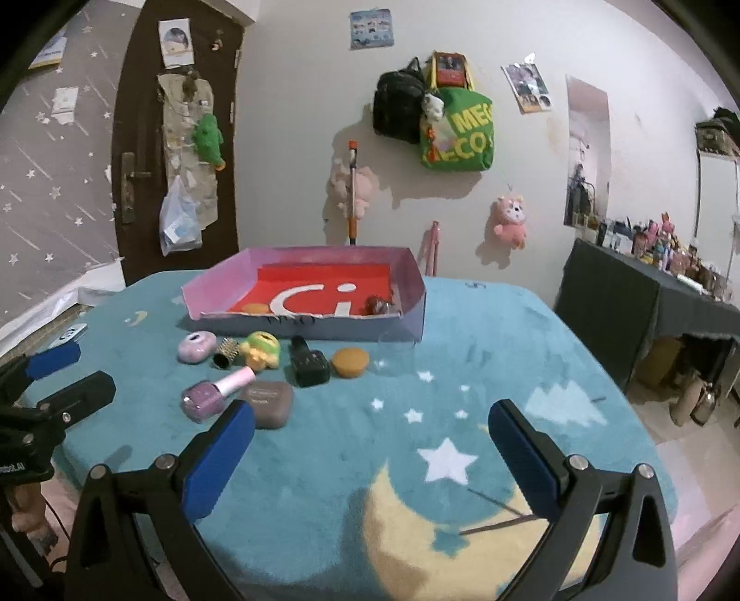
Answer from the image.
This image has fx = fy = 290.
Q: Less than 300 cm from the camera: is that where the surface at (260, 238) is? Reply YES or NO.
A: YES
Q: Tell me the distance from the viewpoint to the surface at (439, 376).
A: About 28.1 cm
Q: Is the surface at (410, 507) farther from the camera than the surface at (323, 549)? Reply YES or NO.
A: YES
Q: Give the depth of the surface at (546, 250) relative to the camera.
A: About 123.7 cm
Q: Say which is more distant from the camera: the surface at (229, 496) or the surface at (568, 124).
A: The surface at (568, 124)
